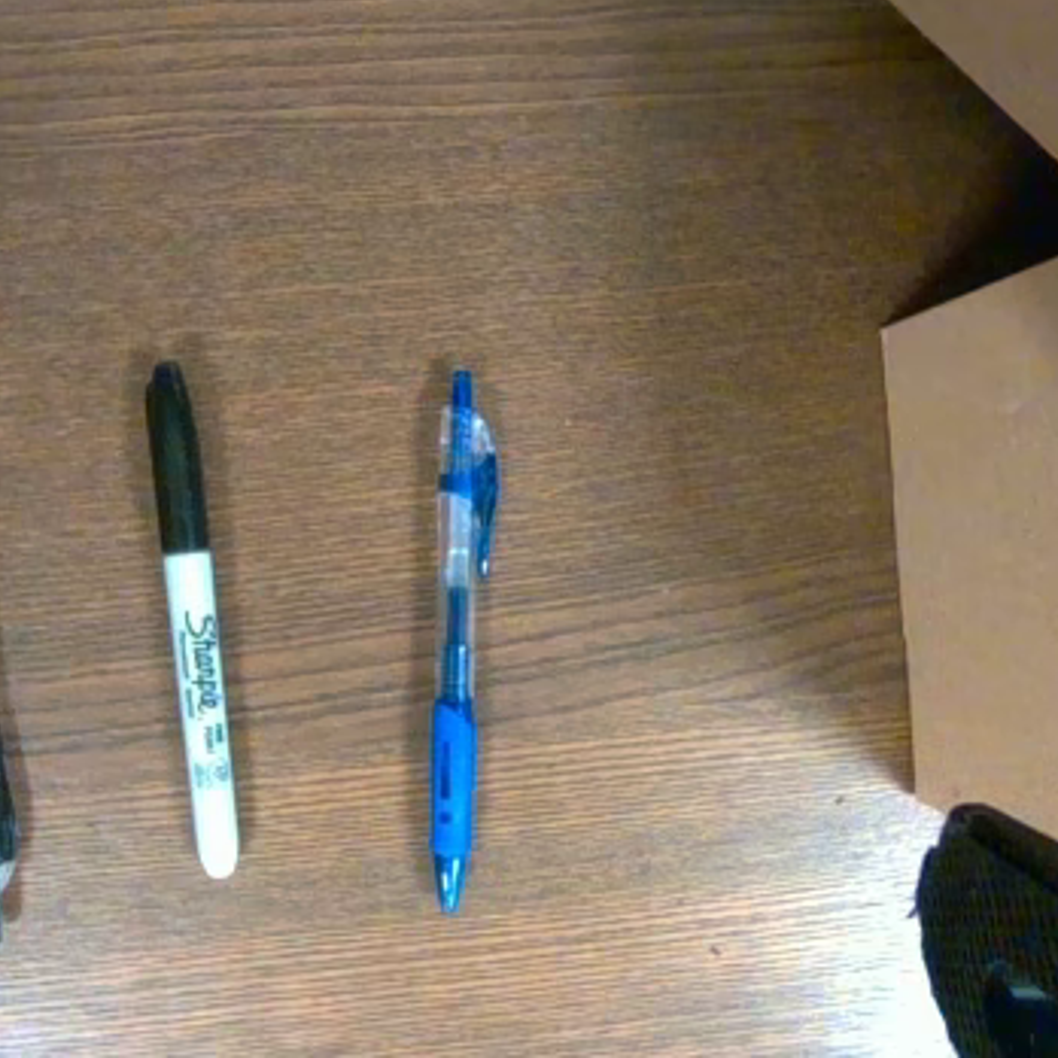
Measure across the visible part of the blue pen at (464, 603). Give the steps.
Actual size ≈ 13.9 cm
Opposite edges: (455, 910), (471, 394)
Apparent size = √((471 − 455)² + (910 − 394)²) = 516 px
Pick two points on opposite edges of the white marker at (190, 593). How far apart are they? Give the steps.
Actual size ≈ 13.7 cm
Opposite edges: (165, 362), (222, 876)
Apparent size = √((222 − 165)² + (876 − 362)²) = 517 px
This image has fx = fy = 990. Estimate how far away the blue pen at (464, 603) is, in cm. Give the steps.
Depth = focal length × actual size ÷ apparent size = 990 × 13.9 ÷ 516 = 26.7 cm
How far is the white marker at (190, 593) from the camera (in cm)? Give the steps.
Depth = focal length × actual size ÷ apparent size = 990 × 13.7 ÷ 517 = 26.2 cm
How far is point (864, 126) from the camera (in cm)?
28.0
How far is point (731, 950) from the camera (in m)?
0.273
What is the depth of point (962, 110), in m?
0.281
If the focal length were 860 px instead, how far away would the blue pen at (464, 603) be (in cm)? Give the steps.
Depth = focal length × actual size ÷ apparent size = 860 × 13.9 ÷ 516 = 23.2 cm
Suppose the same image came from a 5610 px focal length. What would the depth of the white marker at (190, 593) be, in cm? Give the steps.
Depth = focal length × actual size ÷ apparent size = 5610 × 13.7 ÷ 517 = 148.7 cm
